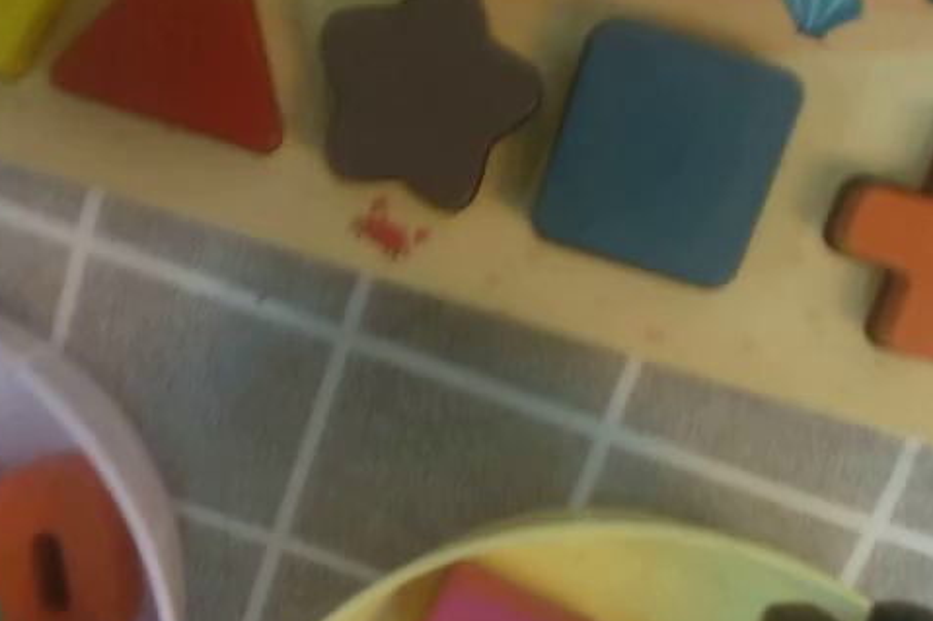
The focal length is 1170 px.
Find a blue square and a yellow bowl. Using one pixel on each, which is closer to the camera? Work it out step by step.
Blue square: at (676, 125), depth ~ 17.7 cm
Yellow bowl: at (676, 592), depth ~ 20.3 cm
Compare the depths: 17.7 < 20.3
Closer: blue square
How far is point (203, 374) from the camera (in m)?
0.21
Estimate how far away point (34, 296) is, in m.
0.21
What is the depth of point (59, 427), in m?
0.21
